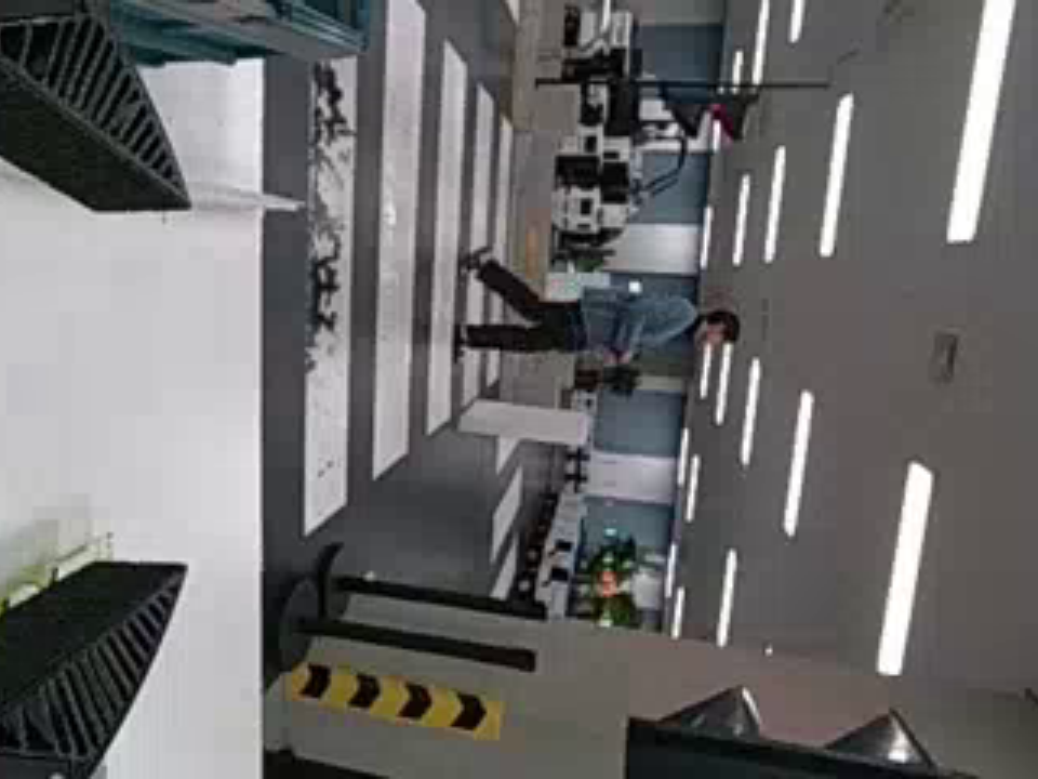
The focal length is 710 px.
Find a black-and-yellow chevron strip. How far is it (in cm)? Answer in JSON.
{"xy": [403, 702], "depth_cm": 243.7}
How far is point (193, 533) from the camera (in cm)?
57.7
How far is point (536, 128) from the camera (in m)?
6.409
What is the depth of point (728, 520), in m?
8.722
